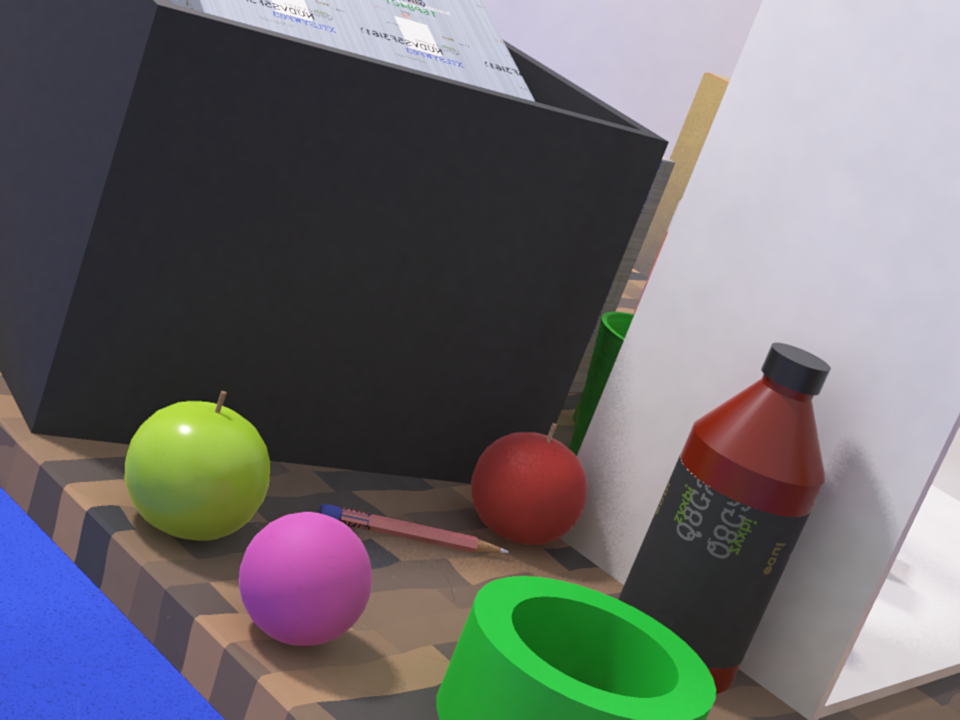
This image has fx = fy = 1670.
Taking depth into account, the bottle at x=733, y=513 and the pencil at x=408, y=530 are 6.8 inches apart.
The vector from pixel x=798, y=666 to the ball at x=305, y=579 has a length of 11.0 inches.
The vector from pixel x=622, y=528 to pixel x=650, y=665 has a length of 6.8 inches.
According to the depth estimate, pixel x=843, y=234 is 32.1 inches from the camera.
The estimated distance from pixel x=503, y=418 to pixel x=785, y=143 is 9.0 inches.
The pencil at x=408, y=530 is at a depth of 33.7 inches.
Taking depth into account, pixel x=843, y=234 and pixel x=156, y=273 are 13.2 inches apart.
